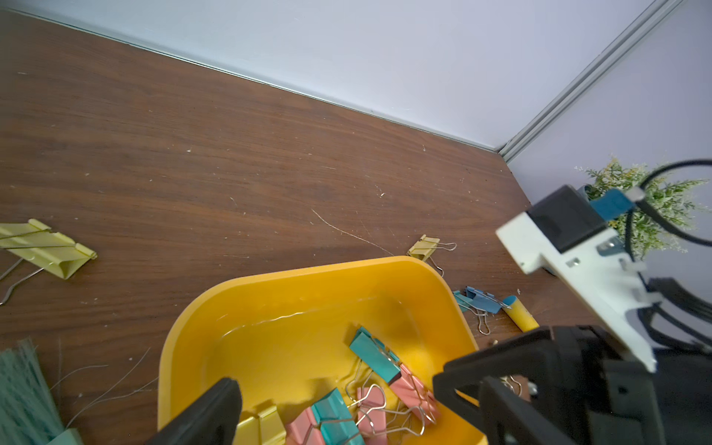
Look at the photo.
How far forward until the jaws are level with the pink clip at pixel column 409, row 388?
About 9.7 cm, forward only.
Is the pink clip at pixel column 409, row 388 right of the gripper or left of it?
My answer: right.
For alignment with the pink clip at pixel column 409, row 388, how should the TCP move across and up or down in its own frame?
It's 5.2 cm to the right and 14.7 cm down in the gripper's frame.
